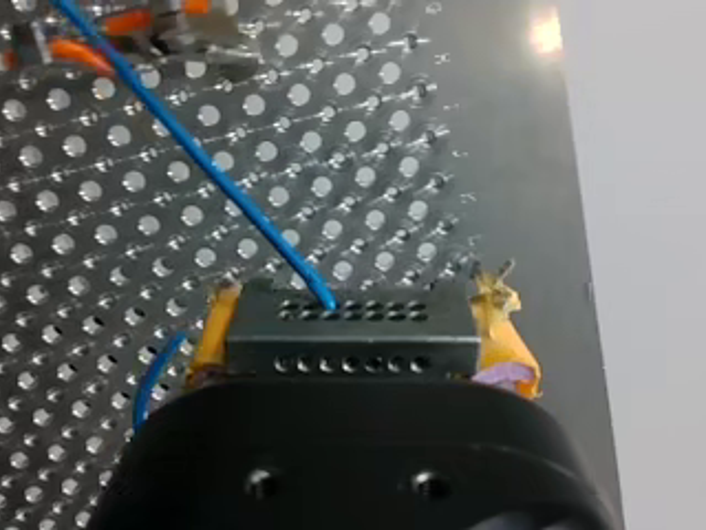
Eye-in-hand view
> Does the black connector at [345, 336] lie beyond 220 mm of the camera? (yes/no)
no
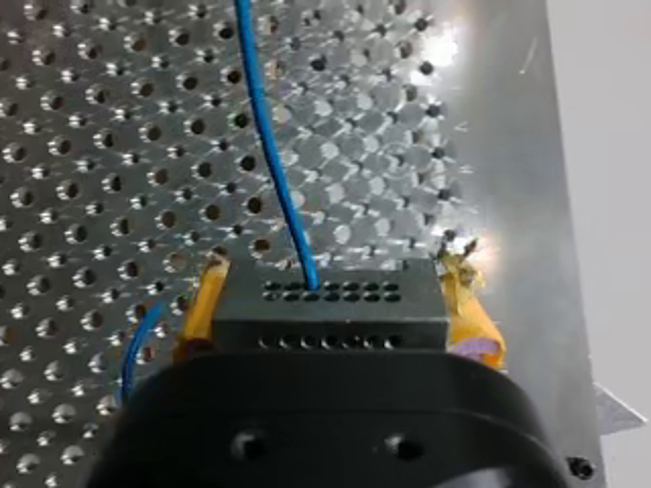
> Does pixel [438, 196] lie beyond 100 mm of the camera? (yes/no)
yes
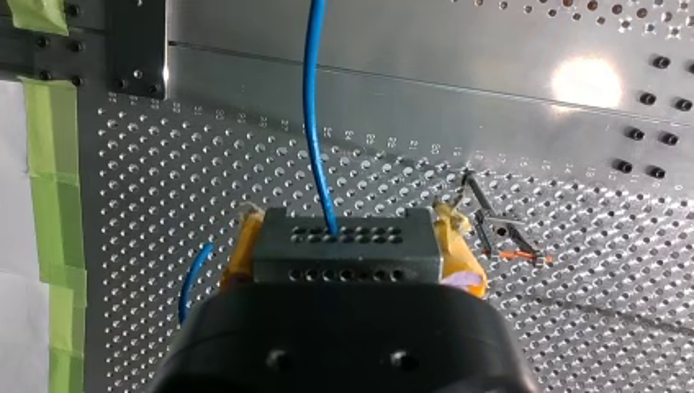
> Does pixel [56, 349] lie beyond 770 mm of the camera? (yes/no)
no
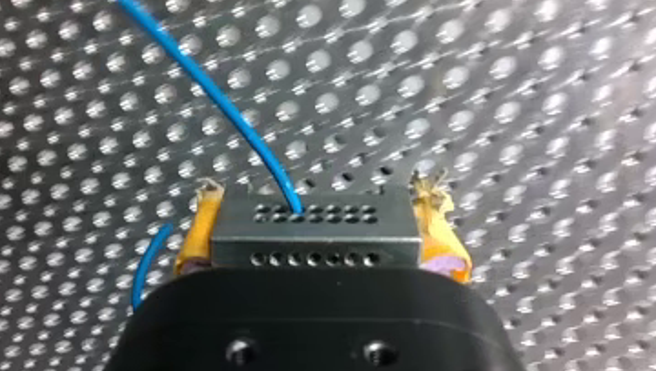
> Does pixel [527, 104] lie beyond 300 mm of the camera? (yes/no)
no
